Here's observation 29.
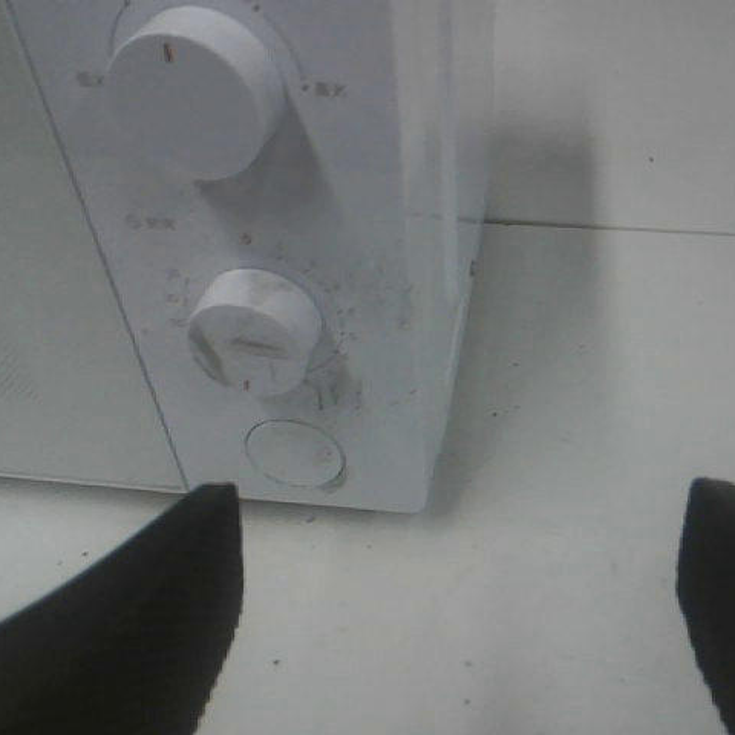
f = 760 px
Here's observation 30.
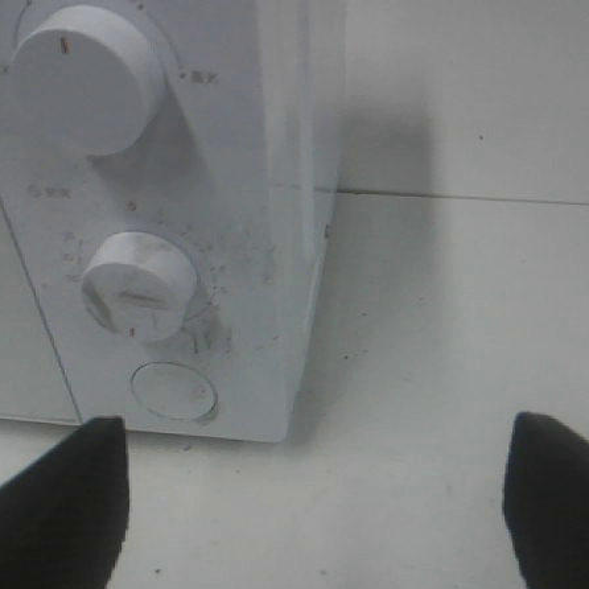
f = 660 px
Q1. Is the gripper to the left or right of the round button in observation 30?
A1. right

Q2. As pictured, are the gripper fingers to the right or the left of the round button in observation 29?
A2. right

